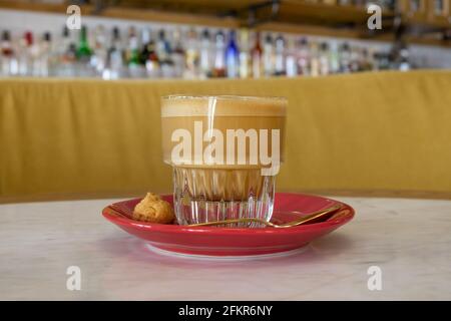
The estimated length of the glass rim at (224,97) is 0.084 m.
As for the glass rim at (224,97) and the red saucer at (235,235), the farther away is the glass rim.
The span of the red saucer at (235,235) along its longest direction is 0.141 m.
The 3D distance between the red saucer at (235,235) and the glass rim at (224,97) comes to 0.119 m.
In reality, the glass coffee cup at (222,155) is 0.081 m wide.
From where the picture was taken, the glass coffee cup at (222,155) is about 0.561 m away.
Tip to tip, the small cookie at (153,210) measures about 0.026 m.
